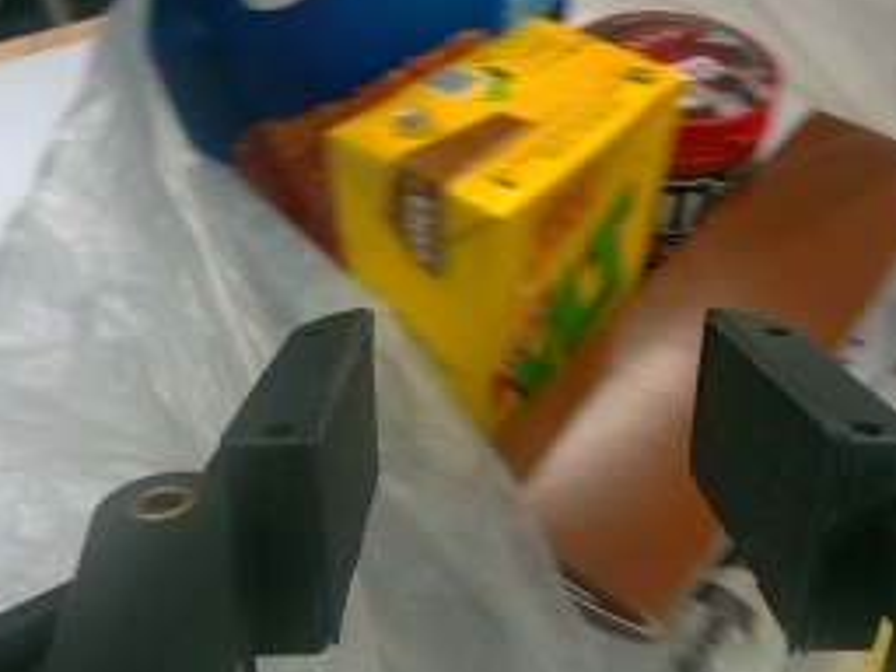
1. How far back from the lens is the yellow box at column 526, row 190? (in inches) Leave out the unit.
5.0
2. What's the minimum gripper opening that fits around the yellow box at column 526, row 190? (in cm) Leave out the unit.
7.5
